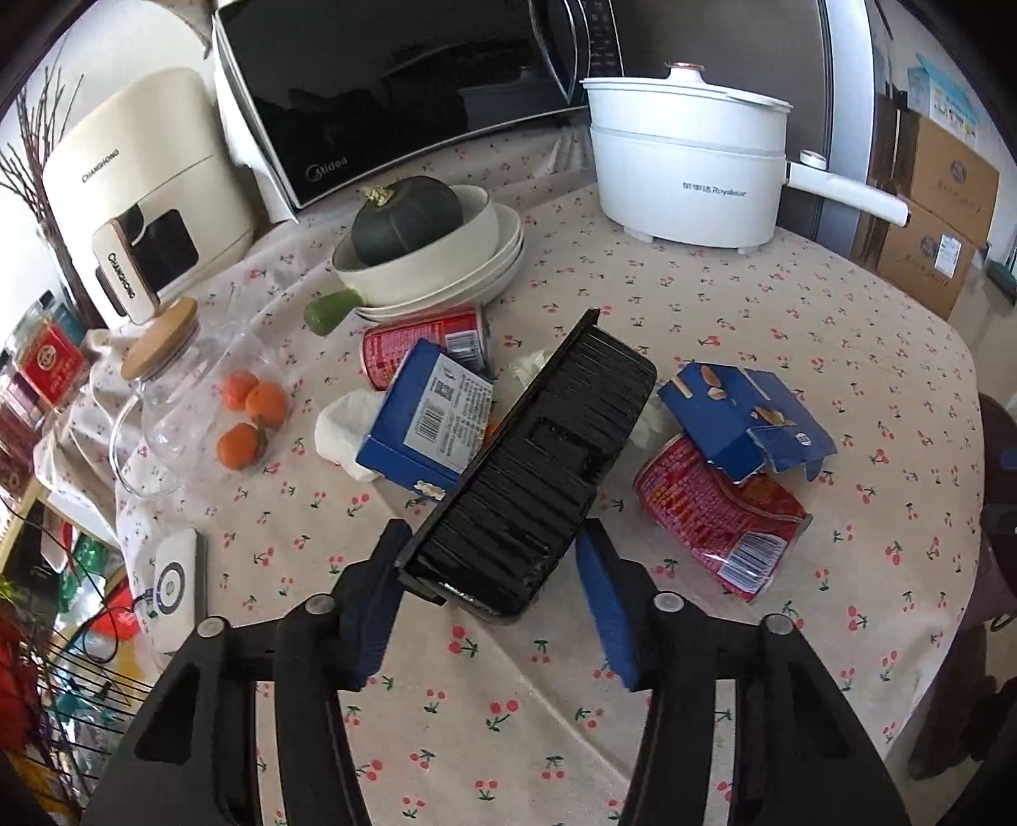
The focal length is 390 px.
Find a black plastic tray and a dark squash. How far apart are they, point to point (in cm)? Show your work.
Black plastic tray: pixel (540, 470), depth ≈ 10.8 cm
Dark squash: pixel (407, 219), depth ≈ 26.8 cm
Difference across the image ≈ 19.3 cm
Depth difference = 26.8 − 10.8 = 16.0 cm
Total distance = √(difference across the image² + depth difference²) = √(19.3² + 16.0²) = 25.1 cm
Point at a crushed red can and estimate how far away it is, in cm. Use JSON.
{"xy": [718, 514], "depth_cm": 15.3}
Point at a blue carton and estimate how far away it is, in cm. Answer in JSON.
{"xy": [429, 422], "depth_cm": 20.0}
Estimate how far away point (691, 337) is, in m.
0.253
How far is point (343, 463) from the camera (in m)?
0.229
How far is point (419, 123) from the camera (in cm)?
28.9
